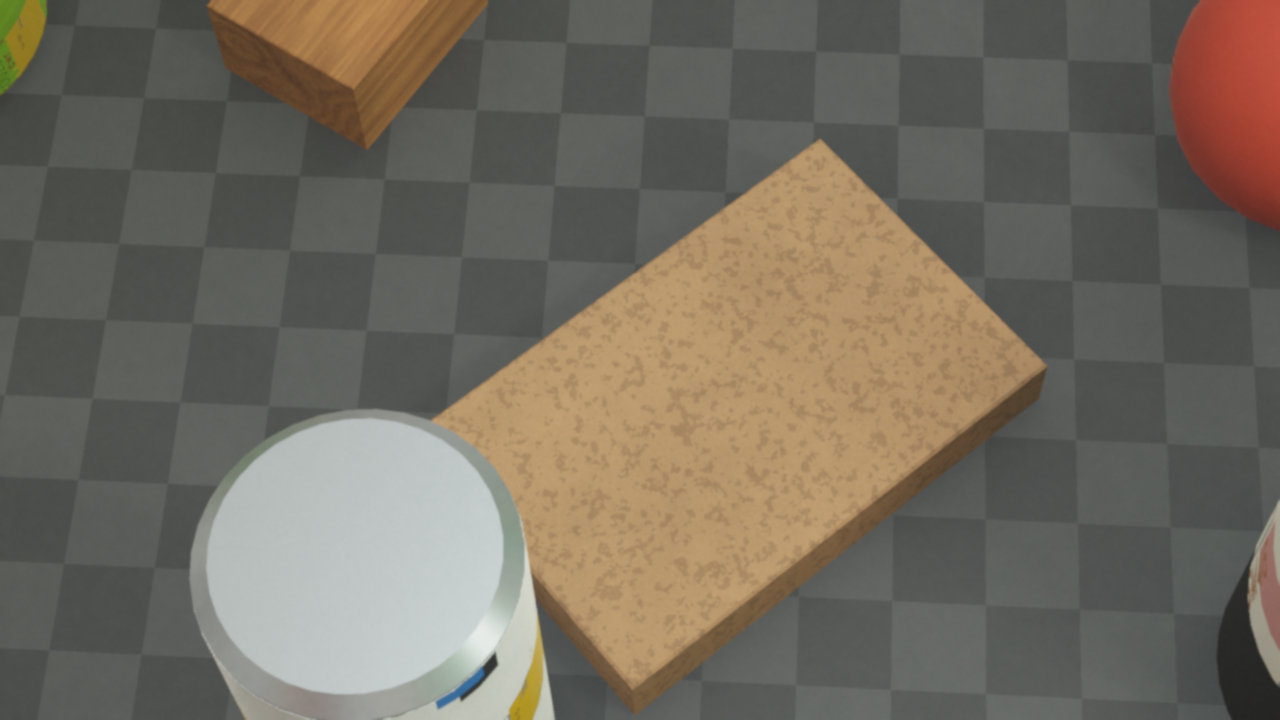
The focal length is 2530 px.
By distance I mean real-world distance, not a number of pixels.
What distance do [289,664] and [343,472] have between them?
0.134ft

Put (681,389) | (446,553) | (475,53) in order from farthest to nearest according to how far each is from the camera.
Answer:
(475,53), (681,389), (446,553)

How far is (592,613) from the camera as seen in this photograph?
594mm

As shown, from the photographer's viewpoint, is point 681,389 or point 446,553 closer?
point 446,553

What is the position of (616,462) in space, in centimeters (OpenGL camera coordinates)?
(-0.6, -2.5, -61.2)

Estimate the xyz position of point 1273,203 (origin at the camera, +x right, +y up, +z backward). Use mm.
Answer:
(156, 39, -623)

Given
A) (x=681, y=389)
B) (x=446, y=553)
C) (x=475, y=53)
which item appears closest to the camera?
(x=446, y=553)

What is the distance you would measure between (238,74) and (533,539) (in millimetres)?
169

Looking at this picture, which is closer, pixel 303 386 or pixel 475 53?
pixel 303 386

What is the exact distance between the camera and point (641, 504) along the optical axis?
607 millimetres

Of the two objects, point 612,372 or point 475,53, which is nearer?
point 612,372

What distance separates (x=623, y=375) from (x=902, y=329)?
70mm

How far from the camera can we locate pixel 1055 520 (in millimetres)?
624

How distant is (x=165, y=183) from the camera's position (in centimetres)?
67.3

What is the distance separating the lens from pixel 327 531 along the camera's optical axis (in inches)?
19.47

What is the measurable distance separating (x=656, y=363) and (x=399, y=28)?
11.5 centimetres

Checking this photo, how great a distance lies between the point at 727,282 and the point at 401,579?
6.72 inches

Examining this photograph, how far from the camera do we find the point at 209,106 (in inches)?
26.93

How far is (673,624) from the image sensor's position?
0.593m

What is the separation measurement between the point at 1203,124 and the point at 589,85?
6.50 inches

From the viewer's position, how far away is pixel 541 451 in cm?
61.3

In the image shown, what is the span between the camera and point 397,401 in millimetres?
643

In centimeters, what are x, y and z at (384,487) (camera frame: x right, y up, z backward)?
(-5.0, -2.5, -49.8)
